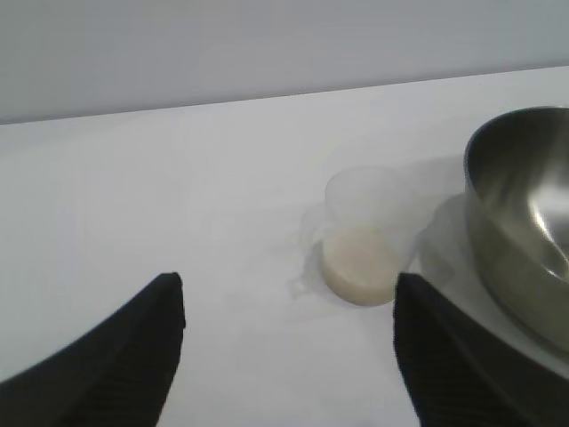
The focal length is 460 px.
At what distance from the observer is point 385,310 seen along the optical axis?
328mm

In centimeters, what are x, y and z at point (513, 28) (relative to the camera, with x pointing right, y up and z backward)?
(28.4, 22.0, -58.9)

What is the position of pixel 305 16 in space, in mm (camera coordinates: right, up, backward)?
(17, 209, -522)

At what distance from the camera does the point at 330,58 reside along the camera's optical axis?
56.0 cm

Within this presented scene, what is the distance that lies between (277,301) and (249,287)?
2.4 centimetres

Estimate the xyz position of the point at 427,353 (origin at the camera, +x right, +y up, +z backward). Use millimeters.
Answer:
(30, -33, -100)

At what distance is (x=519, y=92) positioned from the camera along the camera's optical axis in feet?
1.876

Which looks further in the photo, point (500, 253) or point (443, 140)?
point (443, 140)

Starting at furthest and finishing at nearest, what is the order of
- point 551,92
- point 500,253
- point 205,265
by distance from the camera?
point 551,92, point 205,265, point 500,253

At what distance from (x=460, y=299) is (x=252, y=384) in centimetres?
16.2

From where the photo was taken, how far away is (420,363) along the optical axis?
0.341 feet

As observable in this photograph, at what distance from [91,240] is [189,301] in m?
0.104

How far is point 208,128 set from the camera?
19.31 inches

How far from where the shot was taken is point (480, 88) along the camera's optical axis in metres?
0.575

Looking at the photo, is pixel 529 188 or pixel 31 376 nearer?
pixel 31 376

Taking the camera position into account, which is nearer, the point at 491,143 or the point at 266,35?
the point at 491,143

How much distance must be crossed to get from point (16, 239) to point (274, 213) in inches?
8.12

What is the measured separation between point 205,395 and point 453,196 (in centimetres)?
27.6

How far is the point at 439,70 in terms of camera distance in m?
0.608

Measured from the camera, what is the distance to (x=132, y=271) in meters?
0.347

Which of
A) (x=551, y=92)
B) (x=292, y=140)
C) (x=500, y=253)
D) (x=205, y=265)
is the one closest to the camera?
(x=500, y=253)

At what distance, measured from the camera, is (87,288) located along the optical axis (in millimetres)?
335

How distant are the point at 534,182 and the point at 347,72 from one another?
271mm
